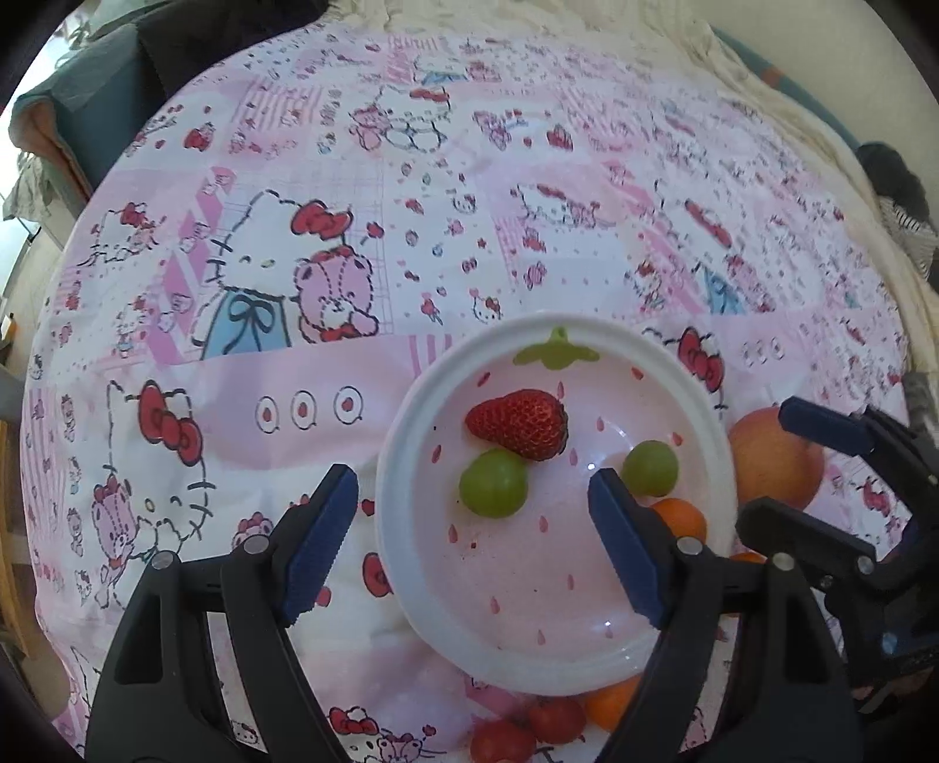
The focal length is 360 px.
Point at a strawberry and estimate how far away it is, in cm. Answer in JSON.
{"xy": [520, 423], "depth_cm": 16.6}
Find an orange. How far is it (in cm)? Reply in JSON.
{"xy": [681, 520], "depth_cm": 14.8}
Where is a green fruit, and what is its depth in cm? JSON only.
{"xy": [493, 483], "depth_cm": 15.5}
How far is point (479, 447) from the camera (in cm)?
18.0
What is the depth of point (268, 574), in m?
0.06
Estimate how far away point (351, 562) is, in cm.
14.5
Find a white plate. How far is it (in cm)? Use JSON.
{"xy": [399, 529], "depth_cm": 14.3}
